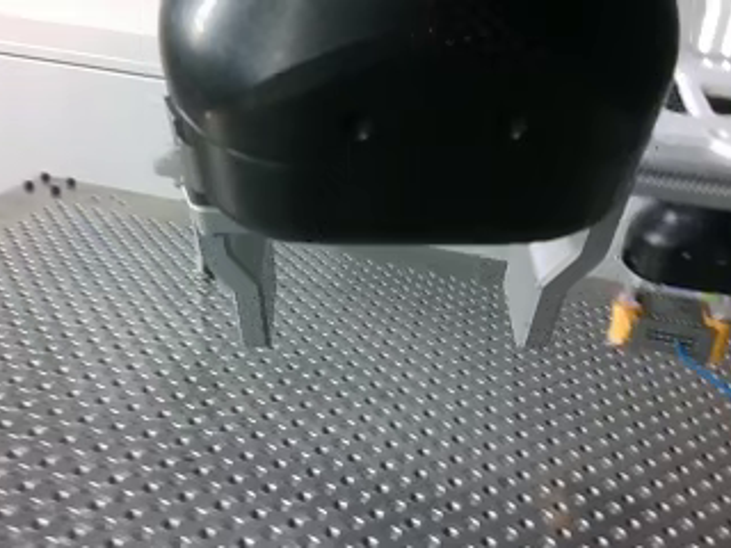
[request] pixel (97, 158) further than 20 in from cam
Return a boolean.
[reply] True
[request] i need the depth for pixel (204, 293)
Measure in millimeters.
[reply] 569 mm
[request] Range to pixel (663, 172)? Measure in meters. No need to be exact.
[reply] 0.30 m
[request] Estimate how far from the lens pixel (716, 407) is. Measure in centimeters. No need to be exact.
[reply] 51 cm
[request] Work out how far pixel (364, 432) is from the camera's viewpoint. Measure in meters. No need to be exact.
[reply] 0.43 m
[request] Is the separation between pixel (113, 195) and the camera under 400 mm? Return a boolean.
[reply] False
